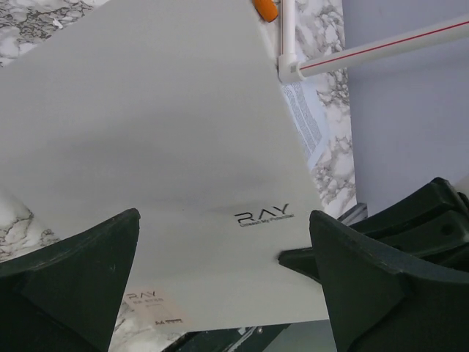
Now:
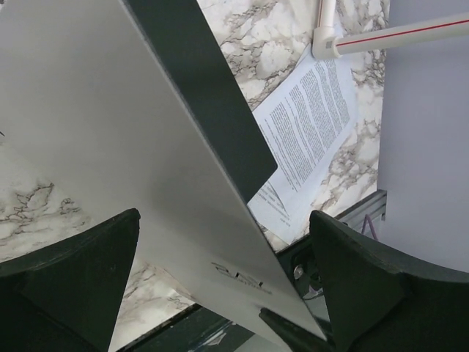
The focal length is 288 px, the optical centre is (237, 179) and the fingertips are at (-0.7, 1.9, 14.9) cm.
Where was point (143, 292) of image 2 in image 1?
[131, 324]
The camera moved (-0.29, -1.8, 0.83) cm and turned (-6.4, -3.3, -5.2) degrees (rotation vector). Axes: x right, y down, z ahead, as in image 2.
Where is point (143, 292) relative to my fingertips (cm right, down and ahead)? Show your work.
Same point in image 1: (131, 324)
Lens distortion: small
Without the rotation = (131, 324) rotated by (6.4, 3.3, 5.2) degrees = (143, 275)
Shift in y = 275 - 292 = -17 px
Pixels from centre = 275 - 179 = 96 px
Depth = (focal length * move down - pixels from centre * move ahead) / shift = (288 * (-1.8) - 96 * 0.83) / (-17) = (-518.4 - 79.68) / (-17) = -598.08 / (-17) = 35.2 cm
Right of the camera = (x - centre x) * depth / focal length = (143 - 237) * 35.2 / 288 = -11.5 cm
Down from the camera = (y - centre y) * depth / focal length = (292 - 179) * 35.2 / 288 = 13.8 cm
Offset = (right, down, depth) - fingertips = (-11.5, 13.8, 35.2) - (-0.7, 1.9, 14.9) = (-10.8, 11.9, 20.3) cm
Would the fingertips close on that exact spot? no
